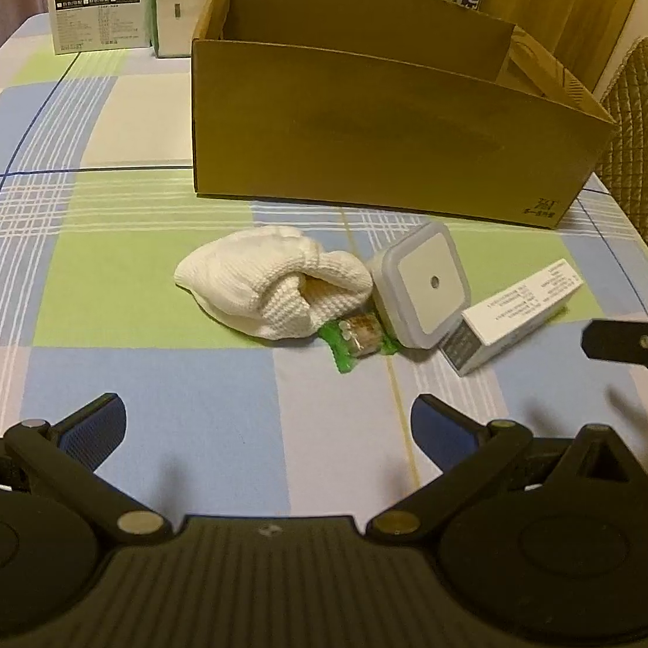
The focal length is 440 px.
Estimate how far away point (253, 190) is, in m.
0.323
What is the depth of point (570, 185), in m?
0.309
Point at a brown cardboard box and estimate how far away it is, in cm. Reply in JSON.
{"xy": [331, 90], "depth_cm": 25.0}
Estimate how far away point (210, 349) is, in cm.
25.1
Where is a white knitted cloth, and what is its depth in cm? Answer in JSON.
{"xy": [269, 282], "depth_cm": 22.3}
